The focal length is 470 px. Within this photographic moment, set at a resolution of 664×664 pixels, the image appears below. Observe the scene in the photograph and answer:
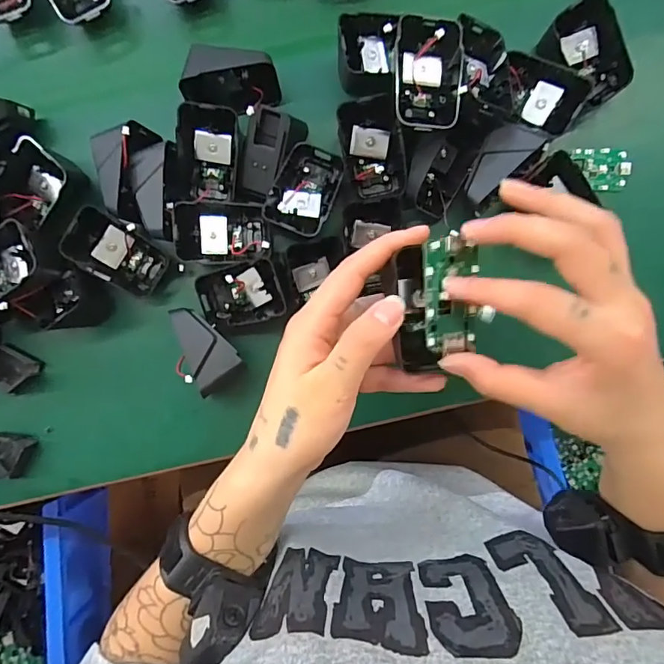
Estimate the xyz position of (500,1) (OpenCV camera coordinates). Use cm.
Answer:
(13.8, -27.0, 39.1)

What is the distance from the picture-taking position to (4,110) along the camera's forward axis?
35.2 centimetres

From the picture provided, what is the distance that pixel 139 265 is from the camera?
373 mm

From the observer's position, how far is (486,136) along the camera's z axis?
345 millimetres

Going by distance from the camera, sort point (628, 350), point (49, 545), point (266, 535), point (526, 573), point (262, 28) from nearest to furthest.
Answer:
point (628, 350)
point (526, 573)
point (266, 535)
point (262, 28)
point (49, 545)

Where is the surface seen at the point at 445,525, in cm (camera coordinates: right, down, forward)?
(7.8, 13.3, 31.9)

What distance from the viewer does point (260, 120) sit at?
34.3cm

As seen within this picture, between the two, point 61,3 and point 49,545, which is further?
point 49,545

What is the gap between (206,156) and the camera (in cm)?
36.2

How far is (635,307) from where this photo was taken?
0.220m

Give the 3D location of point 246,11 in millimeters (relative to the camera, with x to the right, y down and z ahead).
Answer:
(-71, -265, 397)

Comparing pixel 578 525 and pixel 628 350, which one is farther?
pixel 578 525

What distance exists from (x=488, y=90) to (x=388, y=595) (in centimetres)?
33.3

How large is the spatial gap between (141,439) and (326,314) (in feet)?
0.727

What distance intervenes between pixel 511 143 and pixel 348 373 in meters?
0.219

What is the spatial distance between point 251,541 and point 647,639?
0.663 ft

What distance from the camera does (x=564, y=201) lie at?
0.763 feet

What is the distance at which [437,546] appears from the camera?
297 millimetres

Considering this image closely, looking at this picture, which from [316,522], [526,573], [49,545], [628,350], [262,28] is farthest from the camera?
[49,545]

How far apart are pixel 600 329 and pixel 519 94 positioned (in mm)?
230

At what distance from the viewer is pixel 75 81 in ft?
1.309

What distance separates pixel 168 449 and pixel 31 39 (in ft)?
1.182

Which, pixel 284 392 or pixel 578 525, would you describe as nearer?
pixel 284 392
